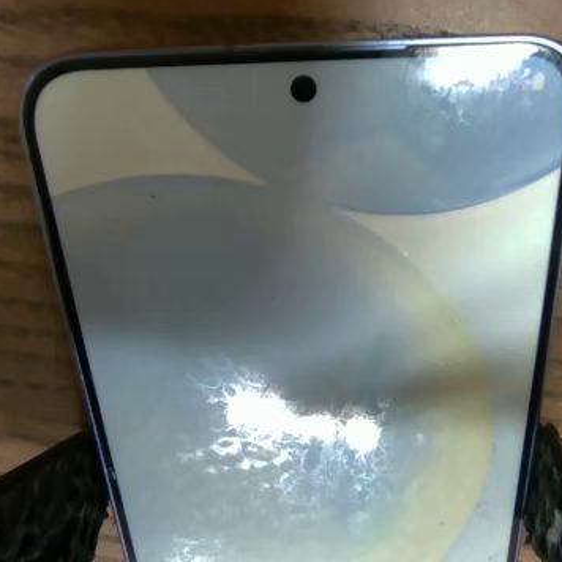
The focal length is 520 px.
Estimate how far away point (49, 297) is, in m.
0.085
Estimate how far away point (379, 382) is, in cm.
8.8
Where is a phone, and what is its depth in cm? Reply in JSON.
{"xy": [307, 193], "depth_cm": 7.7}
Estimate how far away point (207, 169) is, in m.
0.075
